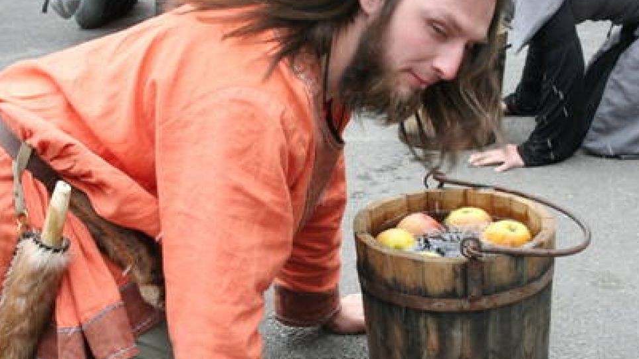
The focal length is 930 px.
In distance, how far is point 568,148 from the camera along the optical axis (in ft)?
12.6

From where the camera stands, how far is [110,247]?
5.75 feet

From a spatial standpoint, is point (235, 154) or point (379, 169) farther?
point (379, 169)

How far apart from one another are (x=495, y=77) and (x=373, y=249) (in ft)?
1.57

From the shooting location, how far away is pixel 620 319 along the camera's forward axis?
2.68 meters

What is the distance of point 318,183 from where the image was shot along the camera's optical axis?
200 centimetres

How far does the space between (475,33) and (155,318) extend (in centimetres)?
82

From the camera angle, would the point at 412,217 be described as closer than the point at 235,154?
No

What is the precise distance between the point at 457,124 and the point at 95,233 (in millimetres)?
809

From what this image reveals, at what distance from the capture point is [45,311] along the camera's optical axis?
5.60 feet

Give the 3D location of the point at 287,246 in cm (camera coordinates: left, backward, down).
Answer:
(6, -171, 12)

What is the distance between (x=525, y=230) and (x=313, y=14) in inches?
27.6

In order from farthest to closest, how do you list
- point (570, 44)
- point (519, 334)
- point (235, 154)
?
point (570, 44) → point (519, 334) → point (235, 154)

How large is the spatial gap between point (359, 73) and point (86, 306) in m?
0.66

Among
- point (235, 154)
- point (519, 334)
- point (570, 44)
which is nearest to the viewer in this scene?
point (235, 154)

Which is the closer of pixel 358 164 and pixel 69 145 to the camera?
pixel 69 145

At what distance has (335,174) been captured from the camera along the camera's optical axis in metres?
2.31

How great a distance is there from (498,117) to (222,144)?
2.86 feet

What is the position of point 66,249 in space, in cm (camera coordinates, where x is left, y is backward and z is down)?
(45, -168, 13)

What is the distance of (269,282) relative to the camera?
5.49ft

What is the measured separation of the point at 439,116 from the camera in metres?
2.05

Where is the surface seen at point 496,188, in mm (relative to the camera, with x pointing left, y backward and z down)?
(-419, -2197, 22)

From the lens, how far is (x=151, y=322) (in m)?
1.82
